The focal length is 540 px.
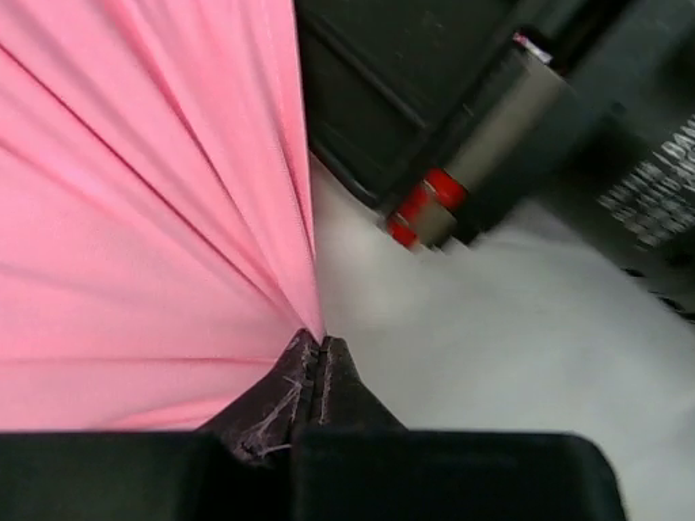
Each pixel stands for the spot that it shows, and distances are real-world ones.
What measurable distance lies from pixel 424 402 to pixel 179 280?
0.104m

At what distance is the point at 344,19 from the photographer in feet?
0.444

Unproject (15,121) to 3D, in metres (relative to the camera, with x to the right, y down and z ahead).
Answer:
(-0.115, -0.048, 0.185)

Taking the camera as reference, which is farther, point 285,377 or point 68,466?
point 285,377

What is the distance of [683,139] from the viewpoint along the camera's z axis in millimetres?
114

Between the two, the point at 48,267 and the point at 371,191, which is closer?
the point at 371,191

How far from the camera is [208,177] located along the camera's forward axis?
0.172m

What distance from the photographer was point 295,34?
5.55 inches

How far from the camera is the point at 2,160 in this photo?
7.38 inches

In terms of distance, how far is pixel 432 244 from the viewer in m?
0.129

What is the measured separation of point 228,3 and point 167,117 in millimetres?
41

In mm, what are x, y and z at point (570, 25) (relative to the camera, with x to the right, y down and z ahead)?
(46, -48, 112)

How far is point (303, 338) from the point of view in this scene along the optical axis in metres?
0.140

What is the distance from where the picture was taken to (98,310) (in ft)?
0.622

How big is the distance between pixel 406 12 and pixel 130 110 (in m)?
0.095

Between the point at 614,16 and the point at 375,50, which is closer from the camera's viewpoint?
the point at 614,16

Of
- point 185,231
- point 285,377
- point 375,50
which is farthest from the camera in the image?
point 185,231

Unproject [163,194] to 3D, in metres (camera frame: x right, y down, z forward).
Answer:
(-0.061, -0.022, 0.178)

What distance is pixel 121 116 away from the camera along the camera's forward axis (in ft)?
0.573

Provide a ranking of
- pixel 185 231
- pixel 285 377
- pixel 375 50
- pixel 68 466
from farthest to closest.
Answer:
pixel 185 231 → pixel 375 50 → pixel 285 377 → pixel 68 466

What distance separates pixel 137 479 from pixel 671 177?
12.4 centimetres

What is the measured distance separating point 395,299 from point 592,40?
0.391 feet
